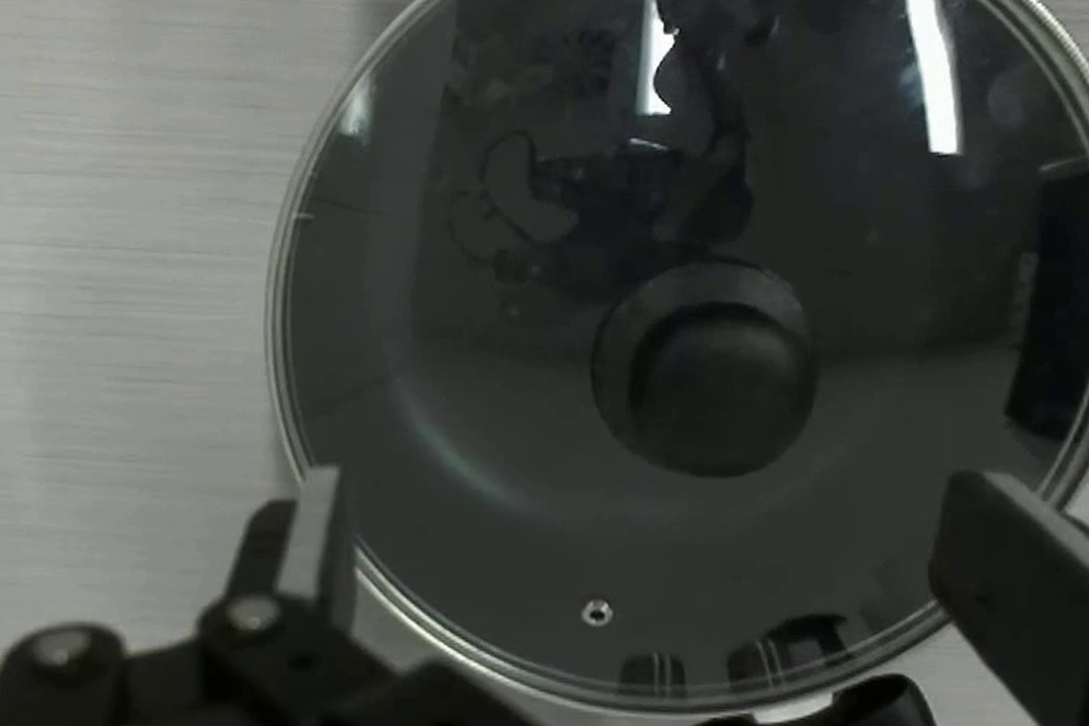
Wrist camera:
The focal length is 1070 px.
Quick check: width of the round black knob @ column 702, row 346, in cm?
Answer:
5.5 centimeters
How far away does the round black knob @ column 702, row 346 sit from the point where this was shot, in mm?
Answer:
269 millimeters
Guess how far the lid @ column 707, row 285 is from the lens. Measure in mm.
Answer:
279 millimeters
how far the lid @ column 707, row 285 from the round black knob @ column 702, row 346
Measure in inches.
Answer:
0.8 inches
